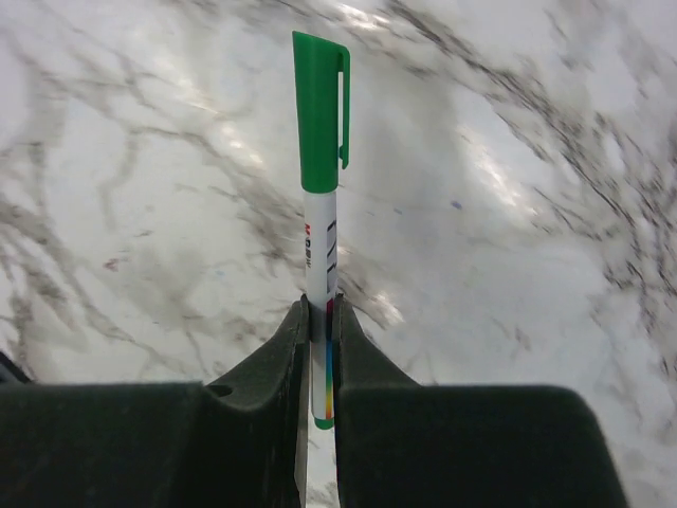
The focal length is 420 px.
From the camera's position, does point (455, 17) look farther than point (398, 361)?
No

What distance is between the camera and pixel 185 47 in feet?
0.62

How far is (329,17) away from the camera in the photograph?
176mm

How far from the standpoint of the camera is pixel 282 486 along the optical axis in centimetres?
7.5

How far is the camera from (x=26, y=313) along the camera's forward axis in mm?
250

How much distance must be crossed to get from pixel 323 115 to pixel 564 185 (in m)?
0.12

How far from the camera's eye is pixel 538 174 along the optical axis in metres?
0.18

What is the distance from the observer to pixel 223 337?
0.756 ft

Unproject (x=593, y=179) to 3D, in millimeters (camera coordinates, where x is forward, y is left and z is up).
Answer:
(177, -109, 33)

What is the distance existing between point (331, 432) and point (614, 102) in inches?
8.36

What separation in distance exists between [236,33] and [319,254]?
11.9 cm

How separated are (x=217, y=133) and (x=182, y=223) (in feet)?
0.17

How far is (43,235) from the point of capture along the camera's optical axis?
23.1 cm

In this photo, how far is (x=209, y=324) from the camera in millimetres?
230

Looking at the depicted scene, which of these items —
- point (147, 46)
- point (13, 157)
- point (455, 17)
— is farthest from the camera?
point (13, 157)

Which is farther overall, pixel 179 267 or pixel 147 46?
pixel 179 267

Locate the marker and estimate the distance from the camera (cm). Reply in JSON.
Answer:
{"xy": [319, 159], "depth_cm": 11.6}

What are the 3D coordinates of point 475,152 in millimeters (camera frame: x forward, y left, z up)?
(182, -59, 45)
